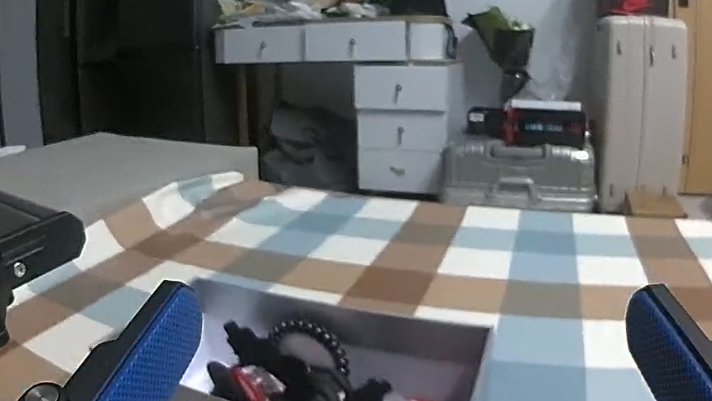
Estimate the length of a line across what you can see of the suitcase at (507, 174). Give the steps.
Physical size: about 45.0 cm
Endpoints: (444, 172), (593, 177)
Size in the image = sqrt((593 - 444)^2 + (177 - 172)^2) = 149 px
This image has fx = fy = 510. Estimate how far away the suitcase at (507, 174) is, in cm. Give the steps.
Distance from the camera = focal length * physical size / size in the image = 510 * 45.0 / 149 = 154.0 cm
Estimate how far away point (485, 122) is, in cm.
164.2
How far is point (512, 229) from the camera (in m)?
0.553
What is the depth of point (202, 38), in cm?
194.6
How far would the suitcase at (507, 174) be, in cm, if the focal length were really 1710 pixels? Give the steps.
Distance from the camera = focal length * physical size / size in the image = 1710 * 45.0 / 149 = 516.4 cm
